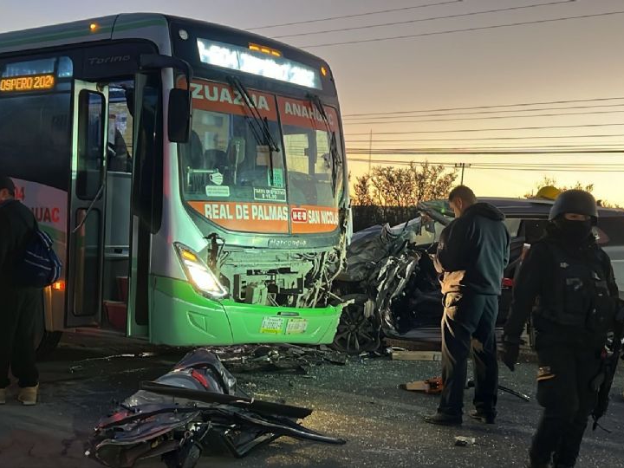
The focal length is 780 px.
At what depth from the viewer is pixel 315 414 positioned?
6746 millimetres

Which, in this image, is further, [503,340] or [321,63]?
[321,63]

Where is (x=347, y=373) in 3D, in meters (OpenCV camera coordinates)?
(0.40, 1.56, 8.75)

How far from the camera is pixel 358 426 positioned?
6.39m

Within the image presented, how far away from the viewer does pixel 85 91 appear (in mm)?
7722

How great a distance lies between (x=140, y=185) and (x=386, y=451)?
3.35 meters

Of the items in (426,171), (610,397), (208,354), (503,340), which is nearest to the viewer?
(503,340)

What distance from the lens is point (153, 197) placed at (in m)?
7.15

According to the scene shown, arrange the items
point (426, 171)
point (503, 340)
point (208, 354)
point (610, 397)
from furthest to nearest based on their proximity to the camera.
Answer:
1. point (426, 171)
2. point (610, 397)
3. point (208, 354)
4. point (503, 340)

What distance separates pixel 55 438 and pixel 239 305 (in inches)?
83.3

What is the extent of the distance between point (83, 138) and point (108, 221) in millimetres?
898

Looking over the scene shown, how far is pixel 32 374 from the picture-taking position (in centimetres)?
685

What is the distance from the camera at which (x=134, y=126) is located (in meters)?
7.21

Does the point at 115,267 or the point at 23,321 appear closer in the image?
the point at 23,321

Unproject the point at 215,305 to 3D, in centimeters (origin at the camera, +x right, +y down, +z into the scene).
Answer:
(-89, 66, 717)

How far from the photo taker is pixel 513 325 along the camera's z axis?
4863 millimetres

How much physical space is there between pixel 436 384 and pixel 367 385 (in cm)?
74

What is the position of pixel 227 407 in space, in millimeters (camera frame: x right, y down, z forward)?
(-623, 1280, 5743)

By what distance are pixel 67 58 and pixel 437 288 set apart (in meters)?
5.66

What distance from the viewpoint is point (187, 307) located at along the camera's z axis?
23.2 ft

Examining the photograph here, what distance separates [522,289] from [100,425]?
299cm

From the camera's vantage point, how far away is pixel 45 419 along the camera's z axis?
6.42m

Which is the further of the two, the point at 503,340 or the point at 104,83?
the point at 104,83
